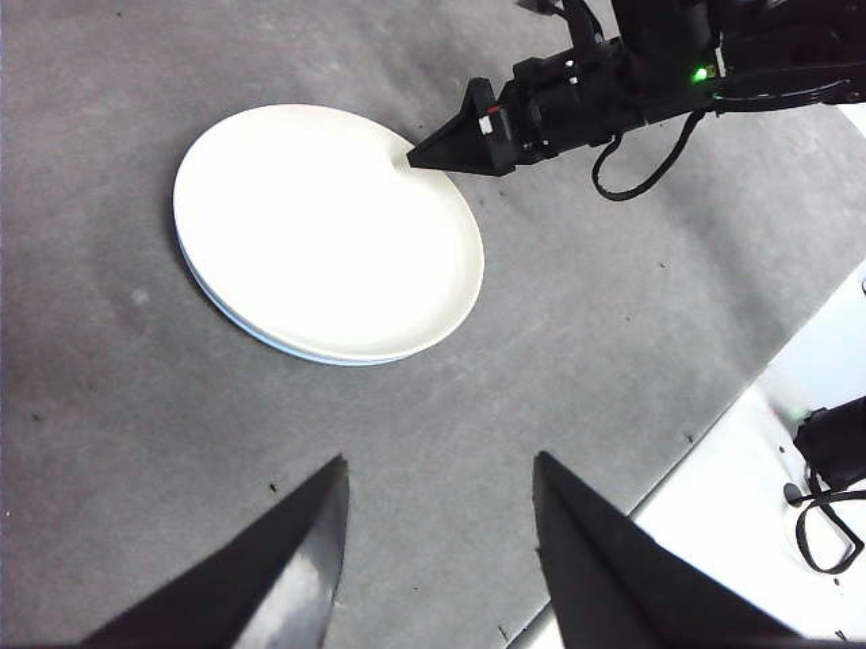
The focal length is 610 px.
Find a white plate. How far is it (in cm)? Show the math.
Pixel: (341, 250)
Edge pixels: (182, 163), (471, 308)
Span in the image = √((471 − 182)² + (308 − 163)²) = 323 px
Real span ≈ 20.7 cm
Distance from the camera = focal length × real span / span in the image = 610 × 20.7 / 323 = 39.1 cm
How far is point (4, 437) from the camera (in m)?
0.30
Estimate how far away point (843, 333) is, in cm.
63.4
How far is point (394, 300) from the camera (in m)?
0.42
